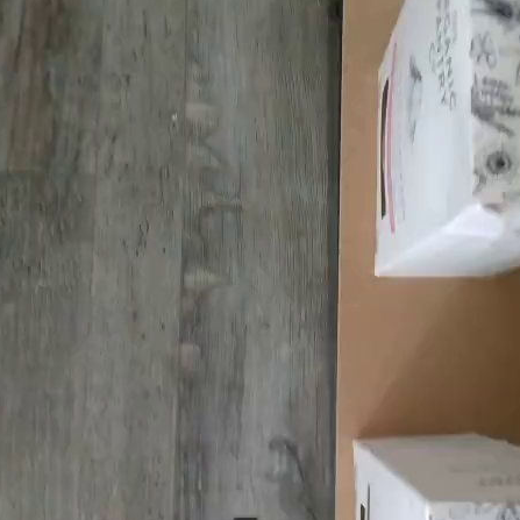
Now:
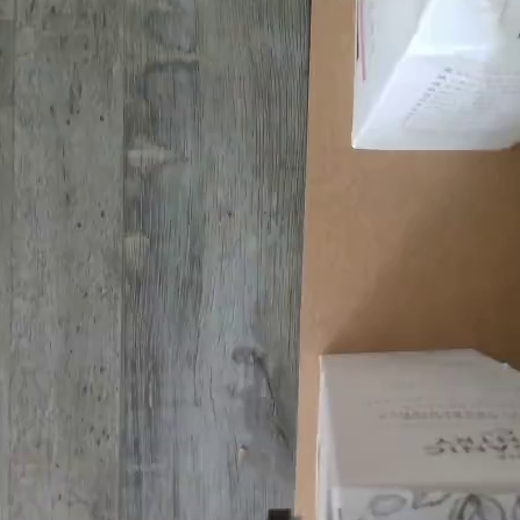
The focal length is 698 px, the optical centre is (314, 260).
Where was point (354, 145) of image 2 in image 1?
[376, 274]
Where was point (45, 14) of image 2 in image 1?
[120, 169]
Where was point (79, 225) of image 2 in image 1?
[143, 336]
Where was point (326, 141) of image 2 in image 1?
[354, 270]
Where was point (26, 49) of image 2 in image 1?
[104, 196]
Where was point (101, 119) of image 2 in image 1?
[164, 251]
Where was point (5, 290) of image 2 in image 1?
[79, 392]
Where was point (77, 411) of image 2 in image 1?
[137, 496]
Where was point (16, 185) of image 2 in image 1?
[93, 305]
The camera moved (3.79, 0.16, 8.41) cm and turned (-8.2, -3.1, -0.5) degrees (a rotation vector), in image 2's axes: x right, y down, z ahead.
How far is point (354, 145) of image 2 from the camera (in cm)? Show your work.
Same point in image 1: (376, 274)
Lens distortion: small
Without the rotation = (376, 274) rotated by (8.2, 3.1, 0.5) degrees = (415, 174)
Parallax in x = 415 − 354 = 61 px
Pixels from centre = 415 − 314 = 101 px
Depth = (focal length × move right − pixels from centre × move ahead) / parallax = (698 × 3.79 − 101 × 8.41) / 61 = (2645.42 − 849.41) / 61 = 1796.01 / 61 = 29.4 cm
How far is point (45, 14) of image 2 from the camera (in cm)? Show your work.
Same point in image 1: (120, 169)
Lens distortion: small
Without the rotation = (120, 169) rotated by (8.2, 3.1, 0.5) degrees = (156, 65)
Parallax in x = 156 − 45 = 111 px
Pixels from centre = 156 − 314 = -158 px
Depth = (focal length × move right − pixels from centre × move ahead) / parallax = (698 × 3.79 − (-158) × 8.41) / 111 = (2645.42 − (-1328.78)) / 111 = 3974.2 / 111 = 35.8 cm
